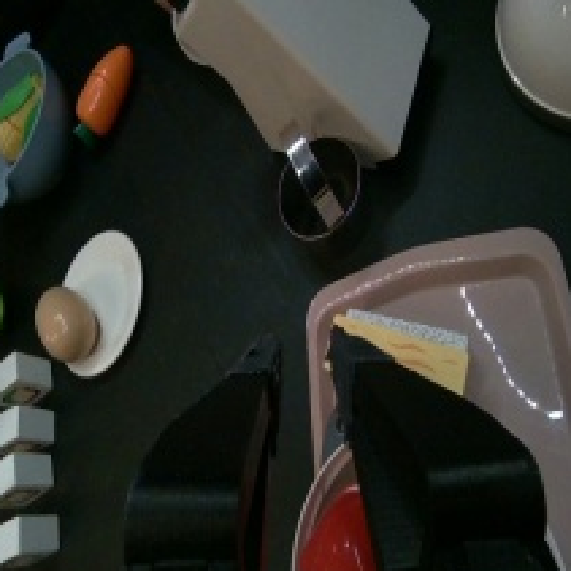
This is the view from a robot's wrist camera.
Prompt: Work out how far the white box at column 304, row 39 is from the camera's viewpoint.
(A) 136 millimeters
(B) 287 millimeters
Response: (B) 287 millimeters

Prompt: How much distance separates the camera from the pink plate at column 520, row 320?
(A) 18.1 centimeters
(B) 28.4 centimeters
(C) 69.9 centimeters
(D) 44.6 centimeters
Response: (B) 28.4 centimeters

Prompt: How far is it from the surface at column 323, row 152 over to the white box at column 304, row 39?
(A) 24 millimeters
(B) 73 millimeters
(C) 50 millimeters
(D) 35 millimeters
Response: (B) 73 millimeters

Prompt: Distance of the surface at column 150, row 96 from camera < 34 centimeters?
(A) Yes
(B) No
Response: (B) No

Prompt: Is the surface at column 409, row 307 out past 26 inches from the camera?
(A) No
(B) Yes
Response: (A) No

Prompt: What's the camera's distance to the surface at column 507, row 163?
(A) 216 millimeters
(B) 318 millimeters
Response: (B) 318 millimeters

